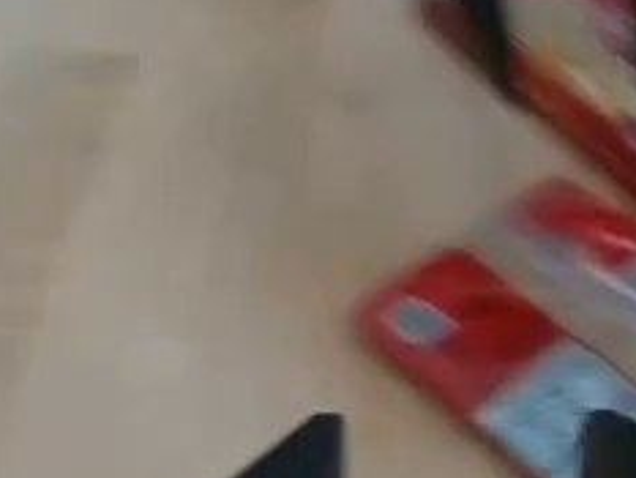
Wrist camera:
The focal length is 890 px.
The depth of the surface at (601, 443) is 94 mm.
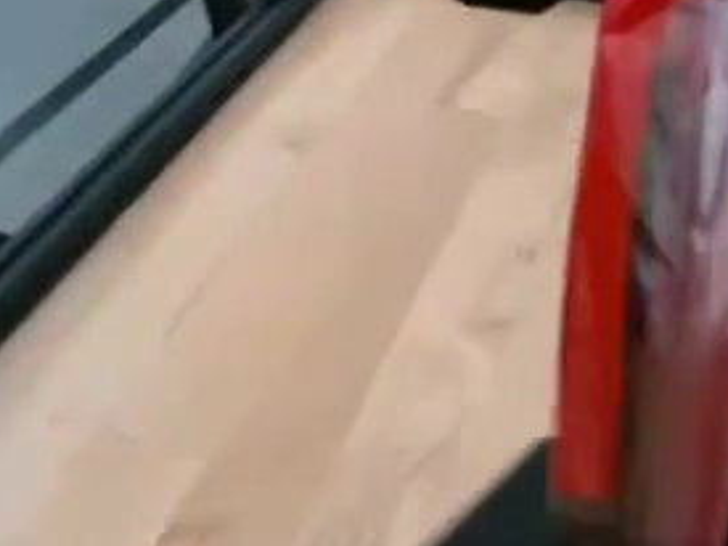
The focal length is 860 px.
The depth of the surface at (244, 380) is 375 mm.
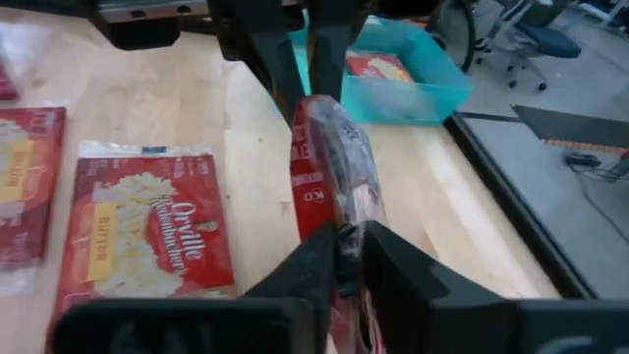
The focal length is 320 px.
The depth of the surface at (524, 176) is 1888 mm.
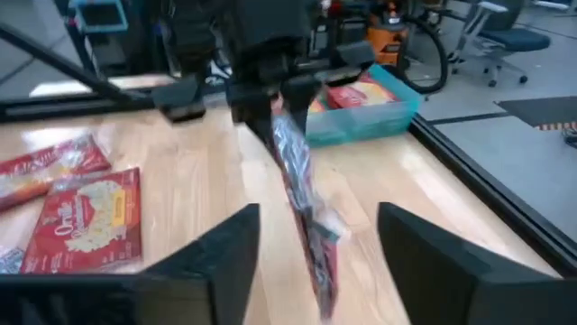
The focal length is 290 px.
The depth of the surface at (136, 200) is 361 mm.
